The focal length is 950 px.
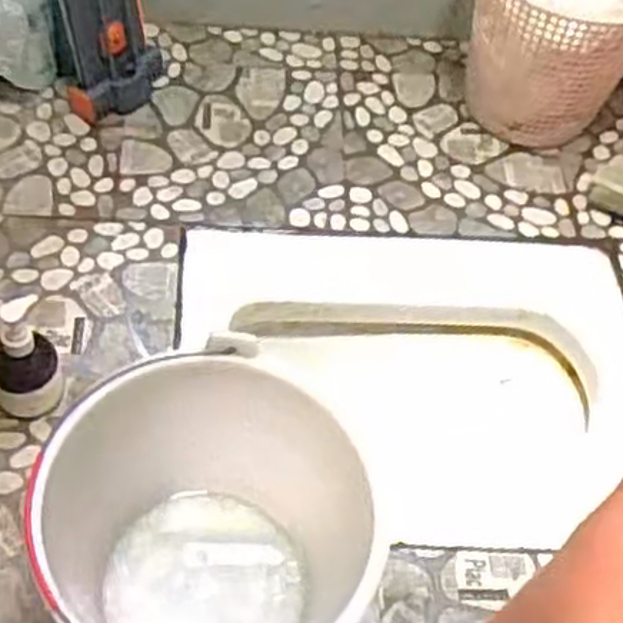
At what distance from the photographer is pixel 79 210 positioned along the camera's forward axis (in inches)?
46.24

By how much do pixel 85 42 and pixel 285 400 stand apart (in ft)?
2.018

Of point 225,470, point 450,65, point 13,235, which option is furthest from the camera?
point 450,65

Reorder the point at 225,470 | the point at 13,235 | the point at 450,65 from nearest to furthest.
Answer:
1. the point at 225,470
2. the point at 13,235
3. the point at 450,65

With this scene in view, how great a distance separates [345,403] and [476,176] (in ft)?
1.156

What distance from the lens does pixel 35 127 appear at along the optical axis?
4.040 ft

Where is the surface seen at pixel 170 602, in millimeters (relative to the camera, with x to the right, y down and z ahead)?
(-136, 281, 908)

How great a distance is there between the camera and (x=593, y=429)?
47.49 inches

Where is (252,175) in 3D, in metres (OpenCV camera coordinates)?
(-0.078, -0.178, 1.239)

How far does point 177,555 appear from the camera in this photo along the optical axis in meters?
0.939

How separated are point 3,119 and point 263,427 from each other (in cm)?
59.7

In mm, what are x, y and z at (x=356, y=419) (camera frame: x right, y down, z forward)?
(57, 137, 1215)

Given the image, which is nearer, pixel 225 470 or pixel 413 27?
pixel 225 470

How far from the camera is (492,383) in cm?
120.9

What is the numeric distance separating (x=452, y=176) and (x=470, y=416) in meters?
0.319

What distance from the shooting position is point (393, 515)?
1215mm

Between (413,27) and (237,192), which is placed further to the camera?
(413,27)

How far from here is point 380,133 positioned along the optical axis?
1311 millimetres

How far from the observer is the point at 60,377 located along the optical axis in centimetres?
102.3

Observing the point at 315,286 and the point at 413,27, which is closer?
the point at 315,286

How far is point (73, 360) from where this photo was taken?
104.7 cm

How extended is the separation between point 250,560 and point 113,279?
1.248 ft

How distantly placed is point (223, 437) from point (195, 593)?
153 mm
